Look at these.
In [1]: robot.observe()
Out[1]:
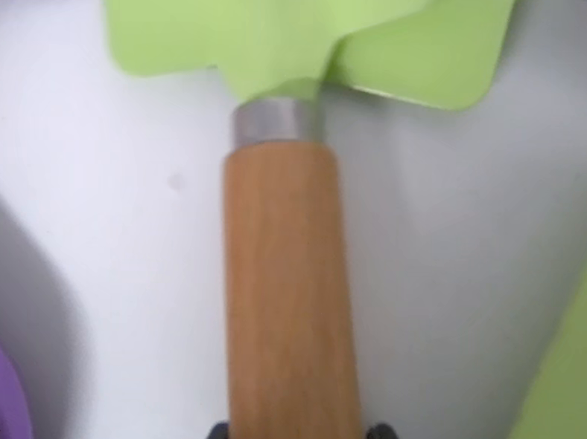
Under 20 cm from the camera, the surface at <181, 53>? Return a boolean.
True
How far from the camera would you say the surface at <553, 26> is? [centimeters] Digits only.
9.6
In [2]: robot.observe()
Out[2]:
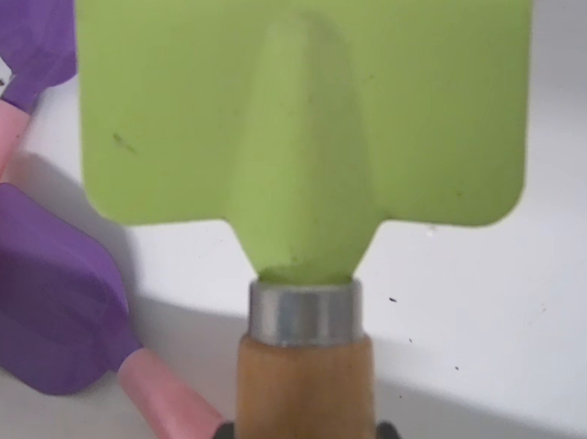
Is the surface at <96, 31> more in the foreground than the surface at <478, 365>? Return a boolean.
True
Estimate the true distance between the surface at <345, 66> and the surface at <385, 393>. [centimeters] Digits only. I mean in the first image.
6.1
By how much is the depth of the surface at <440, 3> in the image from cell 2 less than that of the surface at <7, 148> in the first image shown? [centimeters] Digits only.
3.9
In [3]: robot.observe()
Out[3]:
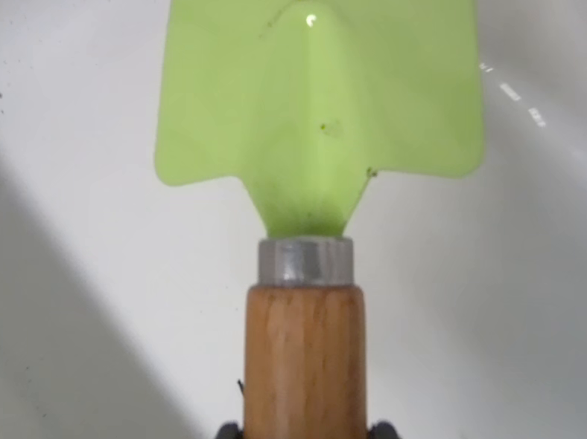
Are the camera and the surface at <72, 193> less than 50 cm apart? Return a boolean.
True
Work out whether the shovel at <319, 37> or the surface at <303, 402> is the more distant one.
shovel at <319, 37>
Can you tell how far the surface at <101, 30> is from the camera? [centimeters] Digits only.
18.9
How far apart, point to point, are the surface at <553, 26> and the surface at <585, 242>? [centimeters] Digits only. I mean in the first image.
4.1
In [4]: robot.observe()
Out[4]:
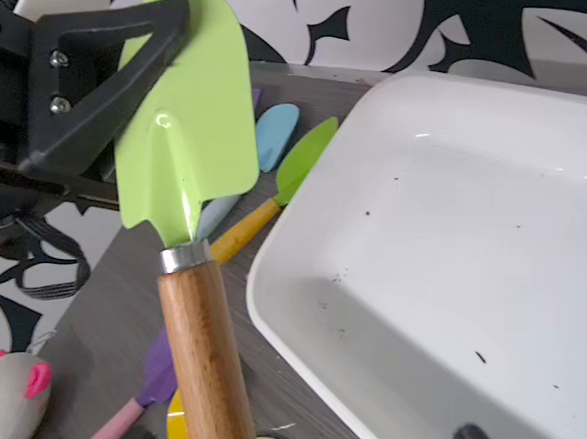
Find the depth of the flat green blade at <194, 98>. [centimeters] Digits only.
17.8
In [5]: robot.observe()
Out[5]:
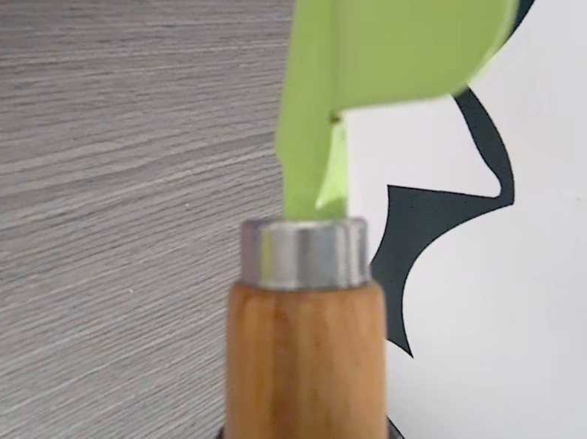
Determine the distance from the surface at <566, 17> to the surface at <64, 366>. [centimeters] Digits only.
27.1
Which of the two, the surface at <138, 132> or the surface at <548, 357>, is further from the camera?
surface at <548, 357>
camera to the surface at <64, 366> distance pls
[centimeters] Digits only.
20.5
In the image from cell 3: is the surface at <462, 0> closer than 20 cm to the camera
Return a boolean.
True
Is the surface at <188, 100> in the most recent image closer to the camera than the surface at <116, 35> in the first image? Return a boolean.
False
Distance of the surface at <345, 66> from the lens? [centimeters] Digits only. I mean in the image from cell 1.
9.2
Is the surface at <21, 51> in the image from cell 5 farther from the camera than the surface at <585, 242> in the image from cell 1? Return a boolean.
True
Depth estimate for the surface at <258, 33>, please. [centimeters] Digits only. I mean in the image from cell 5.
24.5
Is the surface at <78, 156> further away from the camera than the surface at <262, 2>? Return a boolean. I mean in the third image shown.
True
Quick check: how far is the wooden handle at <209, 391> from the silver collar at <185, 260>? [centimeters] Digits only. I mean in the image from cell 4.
4.0
